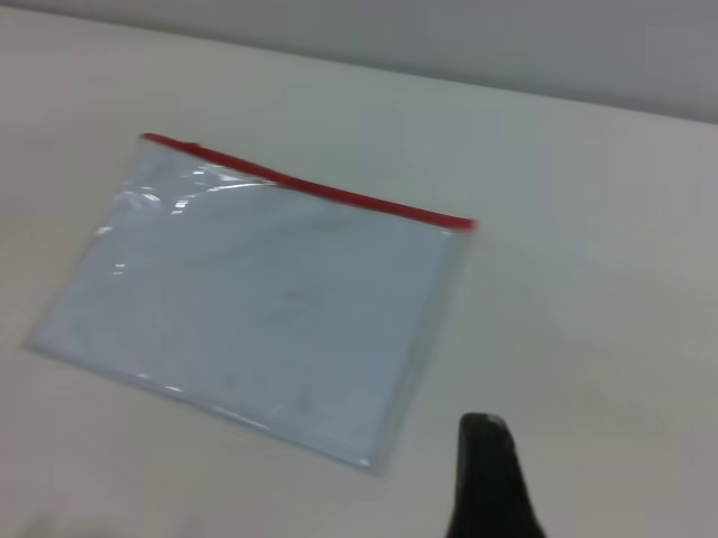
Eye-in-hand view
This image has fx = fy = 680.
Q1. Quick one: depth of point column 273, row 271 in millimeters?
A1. 586 mm

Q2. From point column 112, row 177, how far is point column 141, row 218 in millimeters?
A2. 67 mm

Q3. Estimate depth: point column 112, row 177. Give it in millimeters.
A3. 670 mm

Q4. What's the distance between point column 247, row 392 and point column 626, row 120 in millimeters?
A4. 430 mm

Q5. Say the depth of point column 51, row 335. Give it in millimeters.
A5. 573 mm

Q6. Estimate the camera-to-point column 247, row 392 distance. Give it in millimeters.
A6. 526 mm

